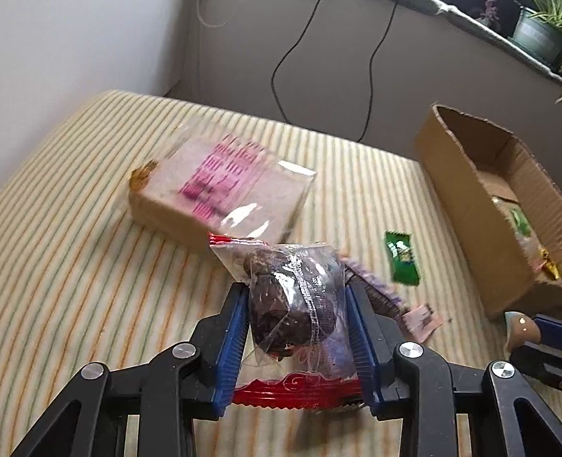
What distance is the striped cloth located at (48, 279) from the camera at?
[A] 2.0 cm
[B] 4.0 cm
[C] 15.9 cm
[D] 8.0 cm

[C]

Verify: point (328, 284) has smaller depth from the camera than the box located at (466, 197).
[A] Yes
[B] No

[A]

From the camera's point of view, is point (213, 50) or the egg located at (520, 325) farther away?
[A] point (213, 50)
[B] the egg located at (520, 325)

[A]

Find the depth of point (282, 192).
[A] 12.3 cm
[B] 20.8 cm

[B]

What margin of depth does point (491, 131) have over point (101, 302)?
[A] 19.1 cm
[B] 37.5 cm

[A]

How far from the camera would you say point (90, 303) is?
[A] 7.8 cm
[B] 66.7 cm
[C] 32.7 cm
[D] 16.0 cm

[D]

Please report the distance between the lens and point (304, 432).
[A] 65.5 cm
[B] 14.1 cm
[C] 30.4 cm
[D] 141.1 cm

[B]

